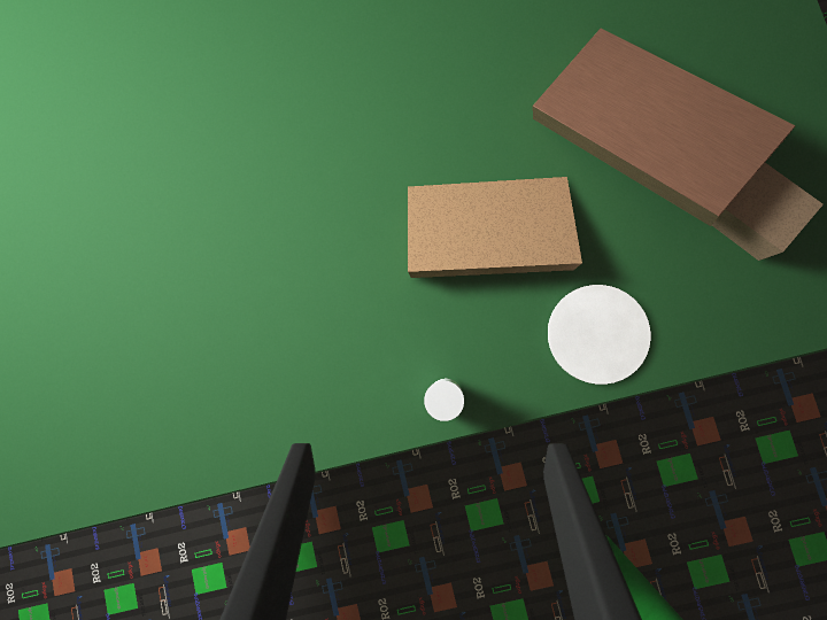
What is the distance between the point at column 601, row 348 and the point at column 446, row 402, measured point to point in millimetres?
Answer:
170
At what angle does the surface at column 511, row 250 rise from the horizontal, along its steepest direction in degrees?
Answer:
19
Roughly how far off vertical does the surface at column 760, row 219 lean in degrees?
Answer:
90
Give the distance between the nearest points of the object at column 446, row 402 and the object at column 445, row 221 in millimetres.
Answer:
101
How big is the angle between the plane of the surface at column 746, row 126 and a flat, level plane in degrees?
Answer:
12
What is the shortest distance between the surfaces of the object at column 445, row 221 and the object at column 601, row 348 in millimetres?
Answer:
19
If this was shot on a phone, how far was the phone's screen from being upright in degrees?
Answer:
82
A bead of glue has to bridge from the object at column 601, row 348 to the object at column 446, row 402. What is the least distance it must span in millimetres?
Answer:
94
